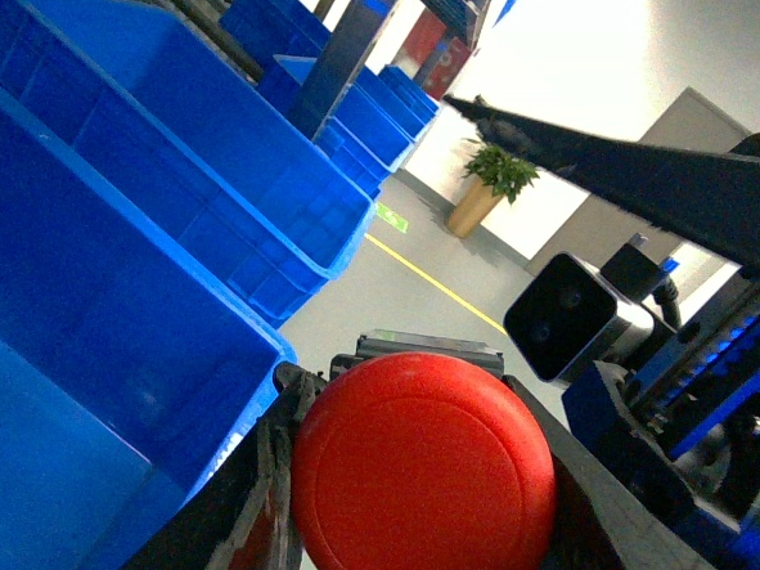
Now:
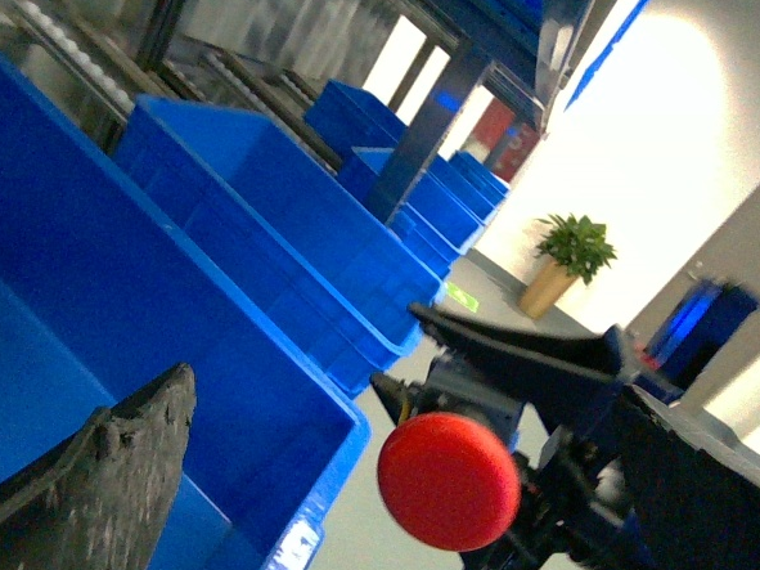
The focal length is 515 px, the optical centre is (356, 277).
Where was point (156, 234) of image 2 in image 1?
[30, 145]
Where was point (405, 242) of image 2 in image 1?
[333, 159]
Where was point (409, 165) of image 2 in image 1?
[335, 76]
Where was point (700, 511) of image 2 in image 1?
on the gripper
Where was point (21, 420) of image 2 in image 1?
out of view
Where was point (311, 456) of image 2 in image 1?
[234, 389]
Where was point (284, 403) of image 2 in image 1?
[201, 335]
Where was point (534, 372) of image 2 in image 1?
moved
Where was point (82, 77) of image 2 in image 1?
out of view
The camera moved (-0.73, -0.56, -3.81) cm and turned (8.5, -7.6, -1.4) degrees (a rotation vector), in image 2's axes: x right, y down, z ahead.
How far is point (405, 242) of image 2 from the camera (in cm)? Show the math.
Match in image 1: (333, 159)
Lens distortion: small
Corrected for the turn = (333, 159) rotated by (-8.5, 7.6, 1.4) degrees = (403, 237)
Shift in y = 237 - 242 = -5 px, too small to triangulate
Depth ≈ 108.4 cm
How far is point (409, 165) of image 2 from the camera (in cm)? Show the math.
Match in image 1: (335, 76)
Lens distortion: small
Corrected for the turn = (335, 76) rotated by (-8.5, 7.6, 1.4) degrees = (407, 160)
Shift in y = 160 - 165 = -5 px, too small to triangulate
Depth ≈ 91.6 cm
